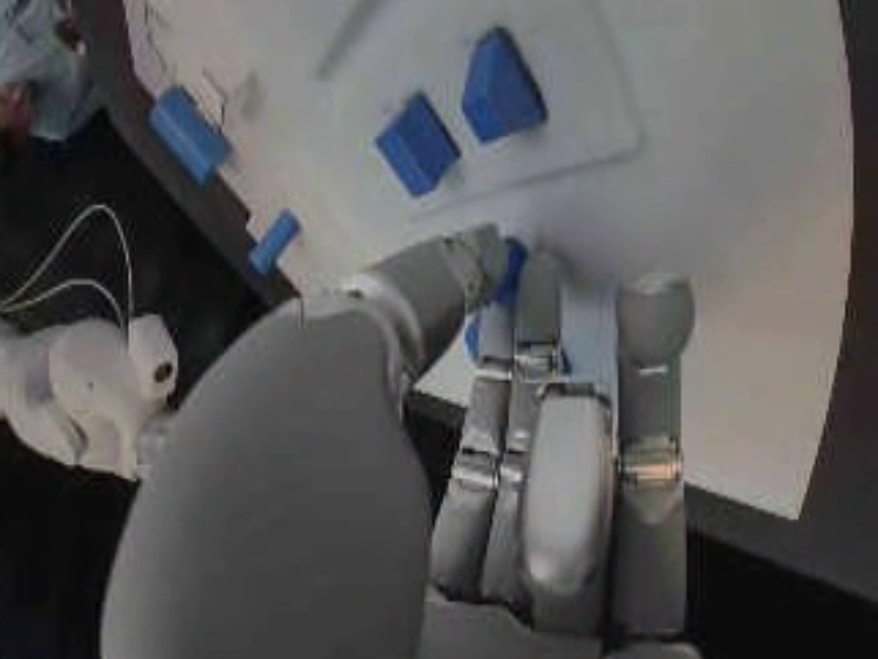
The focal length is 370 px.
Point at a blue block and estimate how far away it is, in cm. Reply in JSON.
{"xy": [501, 97], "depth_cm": 7.6}
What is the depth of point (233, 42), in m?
0.139
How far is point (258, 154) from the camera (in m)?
0.222
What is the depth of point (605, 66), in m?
0.068
